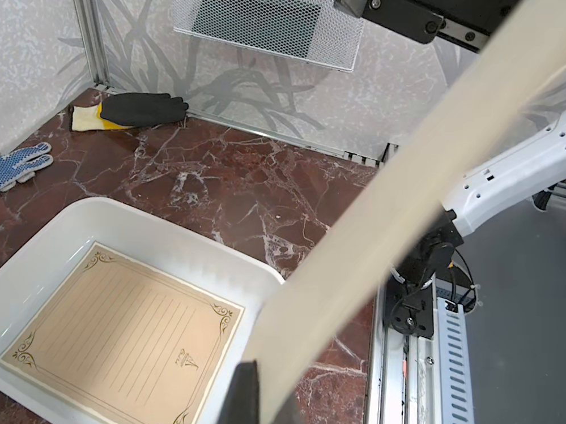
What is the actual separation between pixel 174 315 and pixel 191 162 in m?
0.309

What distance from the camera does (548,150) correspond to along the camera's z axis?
477mm

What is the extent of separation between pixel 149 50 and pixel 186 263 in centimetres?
54.4

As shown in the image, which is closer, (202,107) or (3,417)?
(3,417)

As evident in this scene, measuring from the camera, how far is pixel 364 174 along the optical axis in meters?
0.787

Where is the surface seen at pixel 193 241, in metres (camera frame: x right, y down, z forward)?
(-0.130, 0.037, 0.548)

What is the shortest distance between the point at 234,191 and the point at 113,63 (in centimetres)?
49.8

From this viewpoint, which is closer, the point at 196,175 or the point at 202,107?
the point at 196,175

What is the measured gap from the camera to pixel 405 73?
0.747 metres

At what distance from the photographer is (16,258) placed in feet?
1.580

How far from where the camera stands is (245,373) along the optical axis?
3.65 inches

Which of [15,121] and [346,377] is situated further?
[15,121]

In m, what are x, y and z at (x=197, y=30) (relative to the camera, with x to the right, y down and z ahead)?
(-0.160, -0.316, 0.668)

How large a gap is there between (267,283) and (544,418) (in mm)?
380

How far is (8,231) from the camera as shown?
0.588 meters

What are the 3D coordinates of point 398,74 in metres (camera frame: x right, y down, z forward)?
(0.229, -0.260, 0.753)

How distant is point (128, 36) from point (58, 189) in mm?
400

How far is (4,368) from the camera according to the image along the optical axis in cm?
45.7

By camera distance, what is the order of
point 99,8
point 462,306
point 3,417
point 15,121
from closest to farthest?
point 3,417 → point 462,306 → point 15,121 → point 99,8

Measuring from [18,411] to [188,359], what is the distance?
19.4cm

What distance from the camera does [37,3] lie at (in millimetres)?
695

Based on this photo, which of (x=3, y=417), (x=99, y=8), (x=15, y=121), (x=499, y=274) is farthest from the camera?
(x=99, y=8)

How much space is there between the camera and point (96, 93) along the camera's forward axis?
0.867m
